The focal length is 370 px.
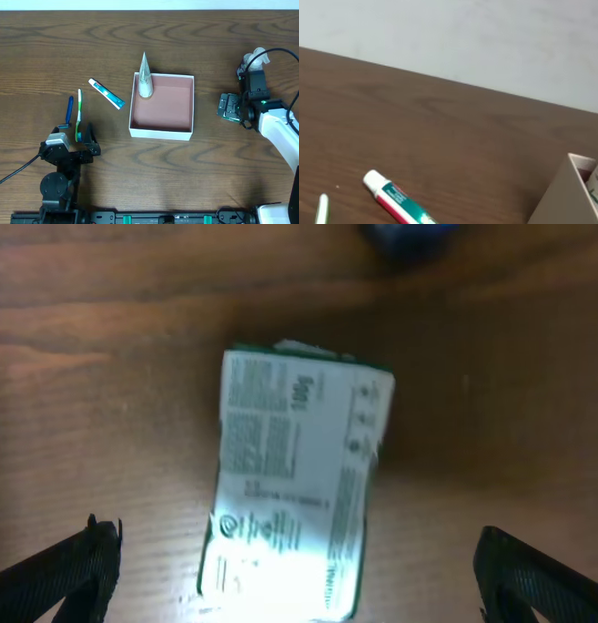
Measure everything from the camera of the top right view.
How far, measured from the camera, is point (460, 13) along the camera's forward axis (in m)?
0.575

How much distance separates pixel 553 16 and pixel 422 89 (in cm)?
22.5

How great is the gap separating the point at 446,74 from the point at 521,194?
27.4 cm

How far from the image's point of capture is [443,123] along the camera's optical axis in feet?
1.635

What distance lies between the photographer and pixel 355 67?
57.1 centimetres

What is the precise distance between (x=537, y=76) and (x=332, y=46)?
341mm

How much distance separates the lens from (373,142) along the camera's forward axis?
1.363 feet

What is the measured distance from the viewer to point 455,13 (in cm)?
57.4

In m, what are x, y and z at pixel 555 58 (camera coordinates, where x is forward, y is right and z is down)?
(0.624, 0.166, -0.085)

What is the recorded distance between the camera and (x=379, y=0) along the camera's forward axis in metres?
0.555

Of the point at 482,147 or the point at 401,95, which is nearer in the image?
the point at 482,147

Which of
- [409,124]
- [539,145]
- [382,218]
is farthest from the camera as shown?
[539,145]

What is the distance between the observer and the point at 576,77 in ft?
2.116

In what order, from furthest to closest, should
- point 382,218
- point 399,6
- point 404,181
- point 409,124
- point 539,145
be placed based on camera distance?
point 399,6 → point 539,145 → point 409,124 → point 404,181 → point 382,218

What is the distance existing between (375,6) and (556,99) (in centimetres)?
34.1

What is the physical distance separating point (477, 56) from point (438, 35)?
71 mm

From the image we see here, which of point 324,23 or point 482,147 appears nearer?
point 482,147

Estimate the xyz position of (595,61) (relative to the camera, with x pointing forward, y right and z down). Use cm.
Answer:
(63.1, 22.8, -7.9)

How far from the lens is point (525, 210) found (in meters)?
0.393

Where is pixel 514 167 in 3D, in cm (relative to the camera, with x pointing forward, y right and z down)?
(45.9, 7.7, 6.7)

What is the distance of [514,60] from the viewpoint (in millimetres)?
621

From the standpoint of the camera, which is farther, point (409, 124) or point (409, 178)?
point (409, 124)

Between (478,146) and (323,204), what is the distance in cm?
22.8
